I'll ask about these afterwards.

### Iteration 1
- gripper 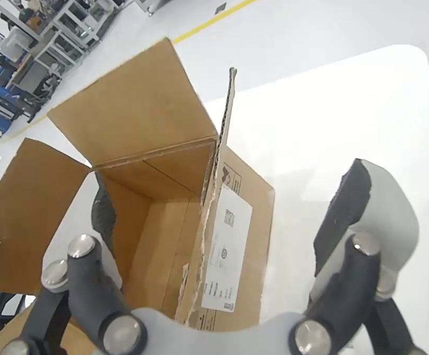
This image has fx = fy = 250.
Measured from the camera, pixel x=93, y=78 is 3.6m away.

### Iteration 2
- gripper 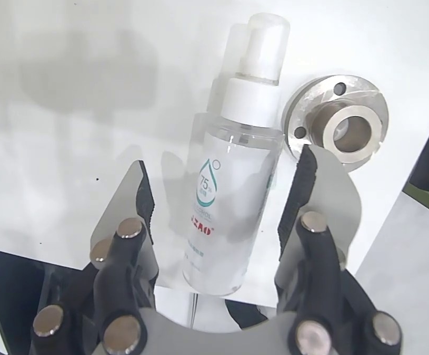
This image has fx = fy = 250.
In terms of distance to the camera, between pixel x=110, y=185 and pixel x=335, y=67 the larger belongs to pixel x=110, y=185.
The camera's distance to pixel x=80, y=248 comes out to 0.2m.
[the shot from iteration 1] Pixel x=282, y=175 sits 0.4m from the camera.

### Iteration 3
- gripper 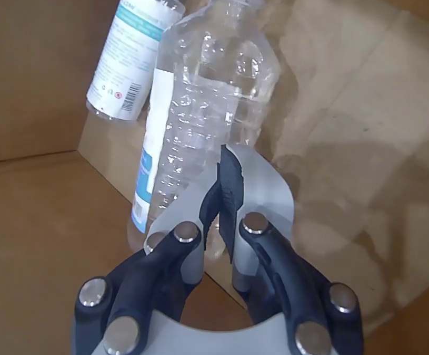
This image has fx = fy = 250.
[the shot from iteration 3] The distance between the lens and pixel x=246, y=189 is 0.1m.
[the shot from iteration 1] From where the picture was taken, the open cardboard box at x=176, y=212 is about 0.5m away.
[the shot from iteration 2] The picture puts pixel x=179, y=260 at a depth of 0.2m.
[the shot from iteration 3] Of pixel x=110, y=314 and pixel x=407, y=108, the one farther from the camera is pixel x=407, y=108.
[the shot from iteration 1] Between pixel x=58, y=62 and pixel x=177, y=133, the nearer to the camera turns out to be pixel x=177, y=133.
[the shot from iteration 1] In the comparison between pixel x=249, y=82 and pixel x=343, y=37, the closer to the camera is pixel x=343, y=37.
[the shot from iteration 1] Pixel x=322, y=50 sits 1.3m from the camera.
